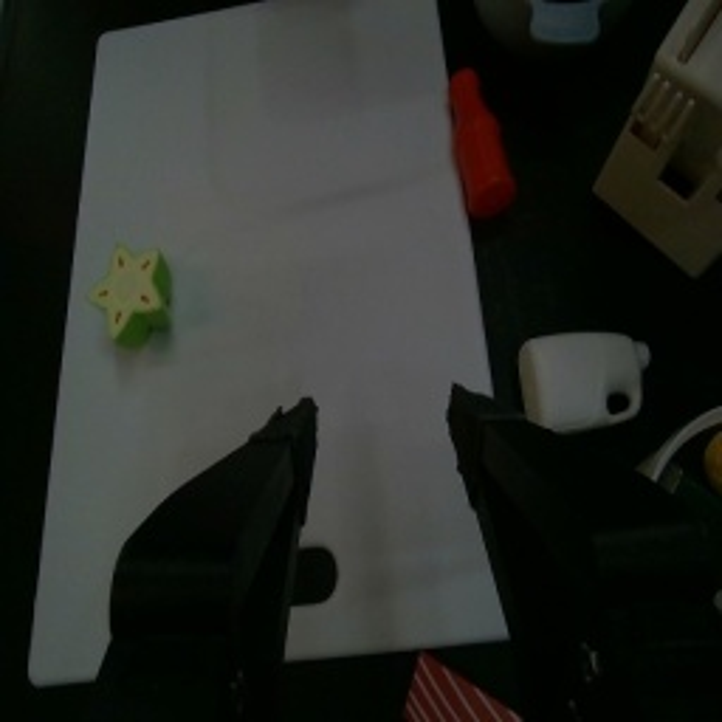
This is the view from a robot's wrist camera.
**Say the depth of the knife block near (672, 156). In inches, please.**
approx. 9.7 in

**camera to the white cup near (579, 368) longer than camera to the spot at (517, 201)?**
no

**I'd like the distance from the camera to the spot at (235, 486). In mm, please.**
approx. 82 mm

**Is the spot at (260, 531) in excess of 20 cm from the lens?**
no

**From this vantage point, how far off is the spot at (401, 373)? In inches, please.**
approx. 10.6 in

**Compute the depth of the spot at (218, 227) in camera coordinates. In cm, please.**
approx. 31.3 cm

